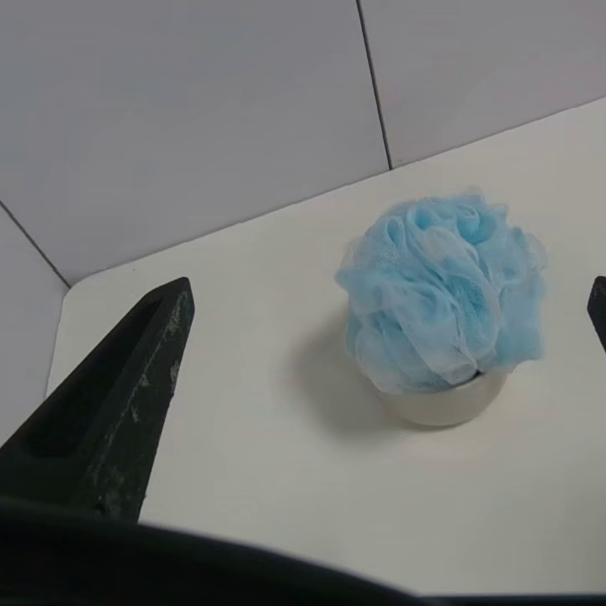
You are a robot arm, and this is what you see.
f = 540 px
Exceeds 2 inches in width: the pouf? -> yes
